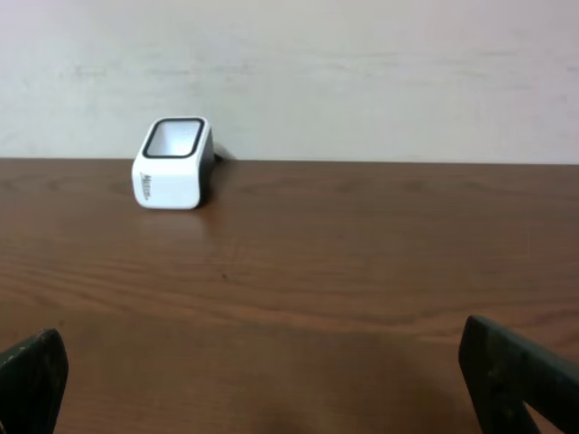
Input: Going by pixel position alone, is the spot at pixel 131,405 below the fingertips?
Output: yes
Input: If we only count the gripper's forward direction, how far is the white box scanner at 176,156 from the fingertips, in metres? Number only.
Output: 0.396
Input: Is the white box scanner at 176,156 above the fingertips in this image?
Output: yes
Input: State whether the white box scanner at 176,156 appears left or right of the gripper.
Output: left
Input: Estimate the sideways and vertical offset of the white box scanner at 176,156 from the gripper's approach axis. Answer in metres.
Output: left: 0.099, down: 0.062
